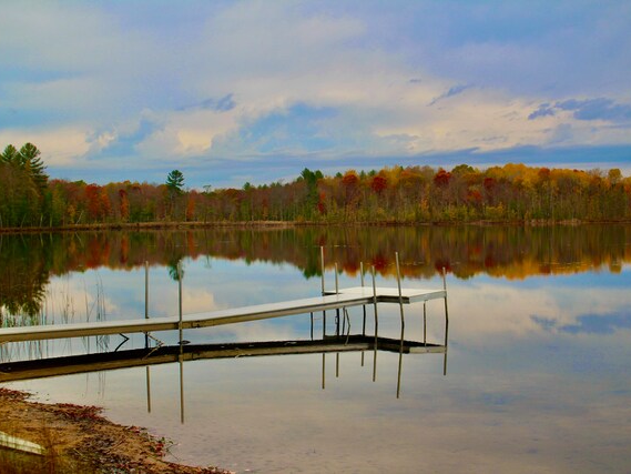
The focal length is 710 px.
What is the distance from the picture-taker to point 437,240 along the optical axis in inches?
2439

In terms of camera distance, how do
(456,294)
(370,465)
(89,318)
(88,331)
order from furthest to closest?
(456,294) → (89,318) → (88,331) → (370,465)

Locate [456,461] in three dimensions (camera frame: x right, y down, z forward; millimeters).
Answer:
(1814, 2885, 9141)

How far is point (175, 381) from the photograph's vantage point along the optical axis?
13184 millimetres

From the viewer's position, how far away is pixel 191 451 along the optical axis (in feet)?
30.7

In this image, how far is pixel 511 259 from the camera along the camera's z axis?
4123 centimetres

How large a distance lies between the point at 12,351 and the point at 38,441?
7.14m

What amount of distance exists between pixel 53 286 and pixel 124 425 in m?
19.9

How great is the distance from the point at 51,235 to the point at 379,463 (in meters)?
72.8

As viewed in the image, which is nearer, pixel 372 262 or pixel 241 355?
pixel 241 355

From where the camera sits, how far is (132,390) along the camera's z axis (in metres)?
12.5

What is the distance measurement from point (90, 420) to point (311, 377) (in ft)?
14.5

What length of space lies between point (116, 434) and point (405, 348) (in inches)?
328

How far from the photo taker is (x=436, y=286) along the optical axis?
1110 inches

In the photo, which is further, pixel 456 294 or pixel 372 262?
pixel 372 262

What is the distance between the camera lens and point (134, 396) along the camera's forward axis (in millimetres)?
12065

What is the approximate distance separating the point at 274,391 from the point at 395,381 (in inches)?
94.5

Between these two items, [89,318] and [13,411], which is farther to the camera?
[89,318]

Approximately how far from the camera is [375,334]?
17.7 metres

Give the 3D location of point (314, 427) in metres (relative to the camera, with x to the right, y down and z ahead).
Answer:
(-0.02, 2.78, 10.38)

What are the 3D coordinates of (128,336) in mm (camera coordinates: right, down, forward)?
(-4512, 2404, 17202)

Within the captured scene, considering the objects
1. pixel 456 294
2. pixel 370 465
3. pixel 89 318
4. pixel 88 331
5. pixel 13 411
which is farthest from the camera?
pixel 456 294

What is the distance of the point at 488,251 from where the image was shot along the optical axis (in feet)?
156
